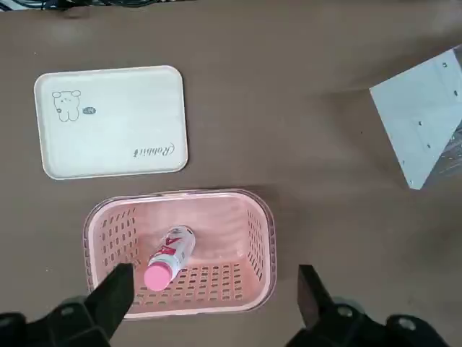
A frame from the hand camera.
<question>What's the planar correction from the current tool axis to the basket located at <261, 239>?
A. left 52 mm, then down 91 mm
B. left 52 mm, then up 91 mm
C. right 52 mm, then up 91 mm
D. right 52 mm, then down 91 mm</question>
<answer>D</answer>
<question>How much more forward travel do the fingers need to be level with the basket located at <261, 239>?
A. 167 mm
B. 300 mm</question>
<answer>B</answer>
